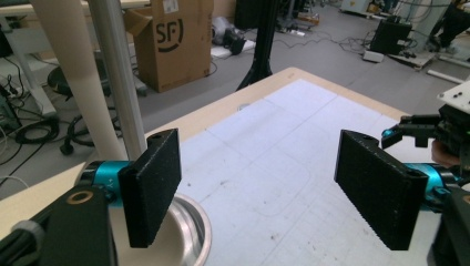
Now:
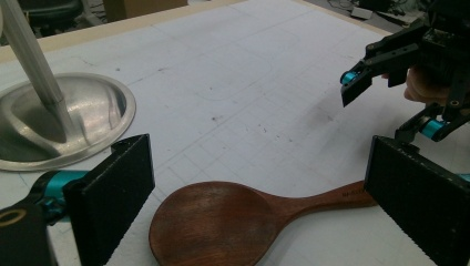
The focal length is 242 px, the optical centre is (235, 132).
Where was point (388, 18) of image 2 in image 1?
[400, 60]
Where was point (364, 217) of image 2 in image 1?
out of view
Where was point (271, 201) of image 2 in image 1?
out of view
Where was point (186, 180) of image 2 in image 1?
out of view
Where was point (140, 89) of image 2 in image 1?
[210, 206]
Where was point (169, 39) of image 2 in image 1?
[222, 145]
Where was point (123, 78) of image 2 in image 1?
[195, 194]
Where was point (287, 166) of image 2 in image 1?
out of view
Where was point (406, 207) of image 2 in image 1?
on the gripper
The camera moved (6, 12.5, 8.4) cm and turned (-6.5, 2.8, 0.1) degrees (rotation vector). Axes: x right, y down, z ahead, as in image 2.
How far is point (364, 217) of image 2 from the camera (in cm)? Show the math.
In image 1: out of view, so can't triangulate
Estimated depth: about 21.1 cm
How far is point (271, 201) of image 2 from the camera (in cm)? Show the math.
In image 1: out of view, so can't triangulate
Estimated depth: about 19.5 cm
